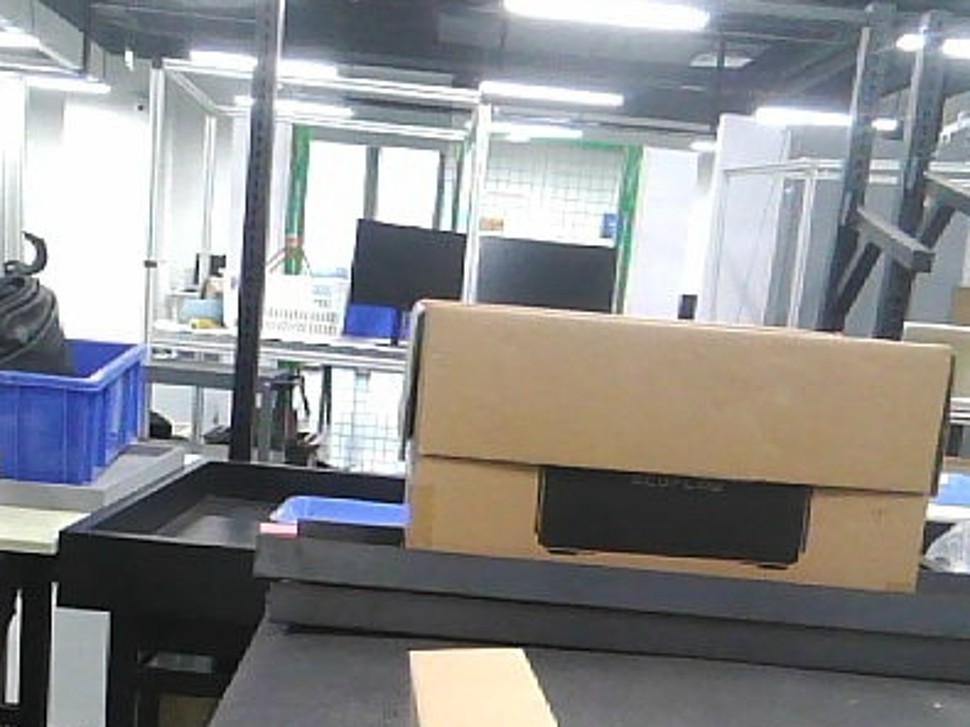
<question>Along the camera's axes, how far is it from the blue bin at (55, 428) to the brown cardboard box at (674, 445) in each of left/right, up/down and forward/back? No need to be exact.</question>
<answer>Right: 75 centimetres, down: 6 centimetres, back: 65 centimetres</answer>
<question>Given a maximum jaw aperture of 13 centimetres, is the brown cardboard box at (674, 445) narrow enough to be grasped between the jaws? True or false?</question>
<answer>False</answer>
